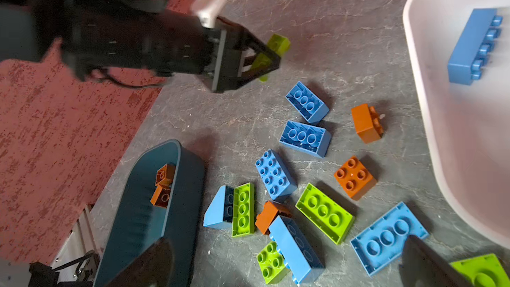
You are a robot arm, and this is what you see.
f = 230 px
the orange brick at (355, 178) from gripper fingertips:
0.173 m
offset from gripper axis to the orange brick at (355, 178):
0.079 m right; 0.078 m down
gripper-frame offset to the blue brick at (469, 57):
0.177 m right; 0.036 m up; 0.156 m forward
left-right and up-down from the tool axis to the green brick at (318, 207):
0.043 m right; 0.119 m down
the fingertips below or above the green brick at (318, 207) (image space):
below
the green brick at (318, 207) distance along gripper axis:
0.134 m
